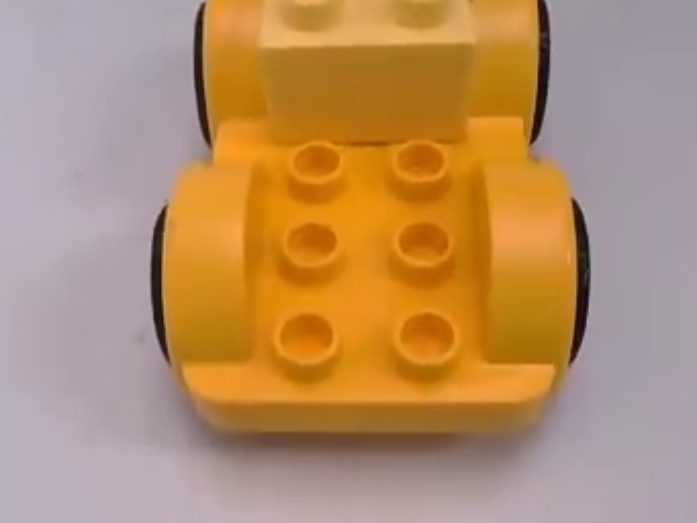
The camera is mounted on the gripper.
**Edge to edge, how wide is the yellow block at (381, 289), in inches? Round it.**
2

